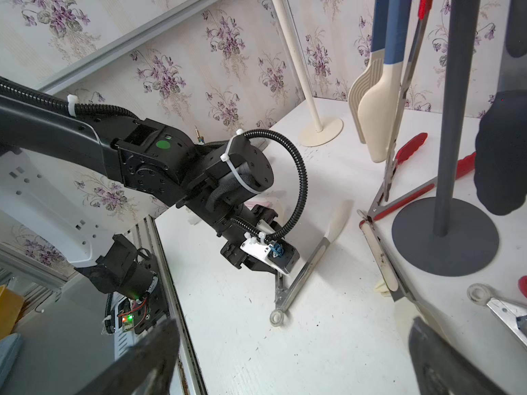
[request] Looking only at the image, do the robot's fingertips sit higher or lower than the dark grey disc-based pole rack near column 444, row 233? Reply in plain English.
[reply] The robot's fingertips are lower in the image.
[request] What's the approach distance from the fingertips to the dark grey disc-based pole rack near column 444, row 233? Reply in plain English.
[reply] The axial distance from the jaws to the dark grey disc-based pole rack near column 444, row 233 is 9.2 inches.
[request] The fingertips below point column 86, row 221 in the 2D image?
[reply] Yes.
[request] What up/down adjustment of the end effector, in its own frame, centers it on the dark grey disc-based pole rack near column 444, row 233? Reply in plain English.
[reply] The up/down offset of the dark grey disc-based pole rack near column 444, row 233 from the tool axis, in the gripper frame, is 4.3 inches down.
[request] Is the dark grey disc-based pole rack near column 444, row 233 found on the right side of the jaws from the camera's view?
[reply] Yes
